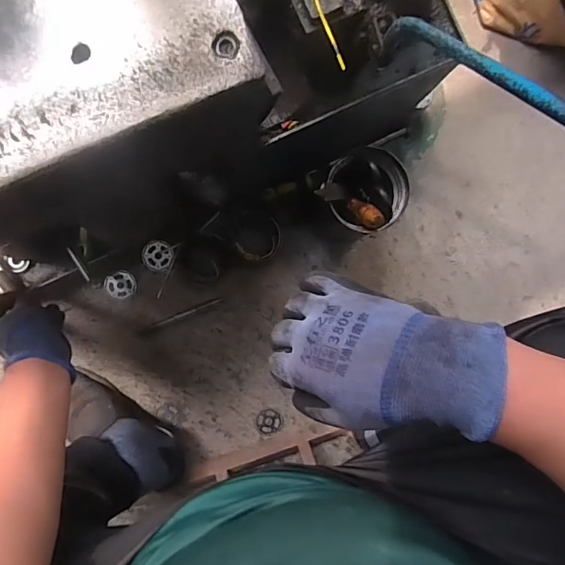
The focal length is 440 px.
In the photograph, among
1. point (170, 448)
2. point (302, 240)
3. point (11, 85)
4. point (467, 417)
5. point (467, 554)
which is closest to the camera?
point (467, 417)

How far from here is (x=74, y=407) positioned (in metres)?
0.685

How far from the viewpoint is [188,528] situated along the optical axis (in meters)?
0.359

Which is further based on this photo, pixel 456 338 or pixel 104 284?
pixel 104 284

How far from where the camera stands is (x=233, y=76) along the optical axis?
12.78 inches

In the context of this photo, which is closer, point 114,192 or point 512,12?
point 114,192

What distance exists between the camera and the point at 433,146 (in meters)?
0.806

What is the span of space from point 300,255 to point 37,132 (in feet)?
1.704

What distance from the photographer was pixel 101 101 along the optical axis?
1.034ft

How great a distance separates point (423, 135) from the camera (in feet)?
2.594

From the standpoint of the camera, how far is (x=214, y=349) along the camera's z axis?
0.761 meters

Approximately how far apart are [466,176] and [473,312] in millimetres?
252

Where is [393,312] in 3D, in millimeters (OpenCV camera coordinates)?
(75, 20, 298)

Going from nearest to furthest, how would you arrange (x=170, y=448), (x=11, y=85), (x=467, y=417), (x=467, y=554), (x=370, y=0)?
(x=467, y=417) → (x=11, y=85) → (x=467, y=554) → (x=370, y=0) → (x=170, y=448)

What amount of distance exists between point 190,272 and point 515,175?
61.5 cm

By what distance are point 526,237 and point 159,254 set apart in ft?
2.178

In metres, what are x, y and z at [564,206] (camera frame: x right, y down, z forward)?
(0.499, -0.134, 0.789)

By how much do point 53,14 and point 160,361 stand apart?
553 mm

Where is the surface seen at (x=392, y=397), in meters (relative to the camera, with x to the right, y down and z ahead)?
(0.068, 0.072, 0.274)

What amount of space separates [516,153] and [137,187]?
67.8cm

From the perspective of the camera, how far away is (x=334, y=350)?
29.4 centimetres

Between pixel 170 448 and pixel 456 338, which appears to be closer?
pixel 456 338

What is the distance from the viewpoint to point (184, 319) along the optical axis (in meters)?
0.760
